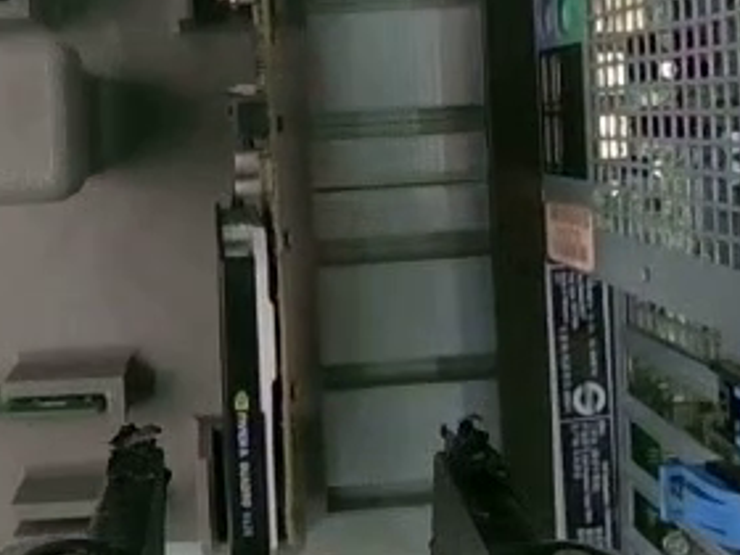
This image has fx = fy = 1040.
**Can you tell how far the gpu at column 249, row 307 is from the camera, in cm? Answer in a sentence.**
The gpu at column 249, row 307 lies at roughly 24.9 centimeters from the camera.

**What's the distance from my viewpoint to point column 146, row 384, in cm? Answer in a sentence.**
Seen from the camera, point column 146, row 384 lies at a depth of 32.6 centimeters.

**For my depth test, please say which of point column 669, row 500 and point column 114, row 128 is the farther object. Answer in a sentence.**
Of point column 669, row 500 and point column 114, row 128, the one farther from the camera is point column 114, row 128.

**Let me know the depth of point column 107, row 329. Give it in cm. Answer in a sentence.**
In camera coordinates, point column 107, row 329 has a depth of 32.2 centimeters.

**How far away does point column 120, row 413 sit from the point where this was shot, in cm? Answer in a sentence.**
Point column 120, row 413 appears at a camera distance of 30.1 centimeters.

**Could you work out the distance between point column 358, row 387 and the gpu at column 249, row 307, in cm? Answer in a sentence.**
The gpu at column 249, row 307 lies at a distance from point column 358, row 387 of about 10.0 centimeters.

